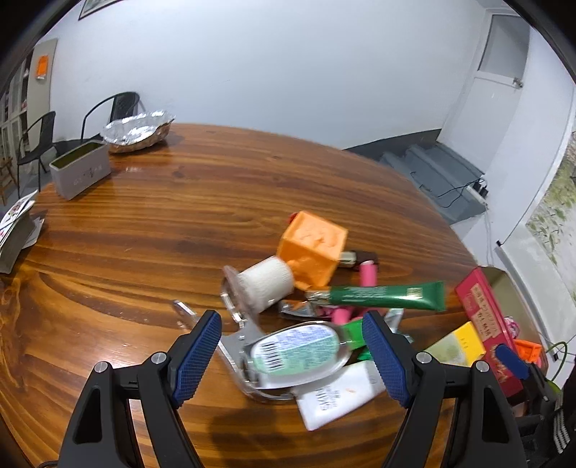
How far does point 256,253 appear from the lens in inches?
9.65

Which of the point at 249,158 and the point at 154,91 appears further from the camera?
the point at 154,91

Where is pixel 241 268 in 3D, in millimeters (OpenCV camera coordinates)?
(-52, 15, 225)

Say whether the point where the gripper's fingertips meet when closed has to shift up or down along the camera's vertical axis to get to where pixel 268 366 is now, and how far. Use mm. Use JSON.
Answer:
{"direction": "down", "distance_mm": 34}

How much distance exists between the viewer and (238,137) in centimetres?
50.7

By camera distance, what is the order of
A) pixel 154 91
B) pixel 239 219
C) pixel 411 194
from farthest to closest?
pixel 154 91, pixel 411 194, pixel 239 219

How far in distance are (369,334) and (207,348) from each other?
78 millimetres

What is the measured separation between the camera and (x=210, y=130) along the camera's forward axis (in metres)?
0.52

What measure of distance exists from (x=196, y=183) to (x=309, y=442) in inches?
14.07

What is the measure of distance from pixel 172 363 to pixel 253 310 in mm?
105

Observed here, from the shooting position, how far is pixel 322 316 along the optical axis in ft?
0.65

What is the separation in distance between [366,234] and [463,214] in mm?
1255

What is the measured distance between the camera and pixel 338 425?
5.31 inches

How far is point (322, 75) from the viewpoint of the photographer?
4.196 feet

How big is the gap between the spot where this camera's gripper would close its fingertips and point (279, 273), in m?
0.06

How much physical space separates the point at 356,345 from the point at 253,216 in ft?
0.67

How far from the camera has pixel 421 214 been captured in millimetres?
480

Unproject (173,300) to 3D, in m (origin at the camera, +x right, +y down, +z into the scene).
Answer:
(-0.107, 0.042, 0.177)

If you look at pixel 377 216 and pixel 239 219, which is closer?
pixel 239 219

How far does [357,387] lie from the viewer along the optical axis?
0.480 ft

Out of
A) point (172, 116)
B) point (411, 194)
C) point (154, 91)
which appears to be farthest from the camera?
point (154, 91)

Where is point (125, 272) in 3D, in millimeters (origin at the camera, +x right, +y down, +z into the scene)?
(-168, 19, 177)

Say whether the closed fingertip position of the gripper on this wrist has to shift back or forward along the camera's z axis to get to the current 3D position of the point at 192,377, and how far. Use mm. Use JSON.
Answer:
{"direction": "back", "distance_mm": 59}

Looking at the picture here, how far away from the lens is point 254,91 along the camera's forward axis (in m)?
1.36

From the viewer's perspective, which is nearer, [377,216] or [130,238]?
[130,238]

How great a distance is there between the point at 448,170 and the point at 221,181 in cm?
186.3

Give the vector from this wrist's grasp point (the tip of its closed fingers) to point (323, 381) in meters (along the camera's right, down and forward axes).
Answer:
(0.025, 0.065, 0.022)
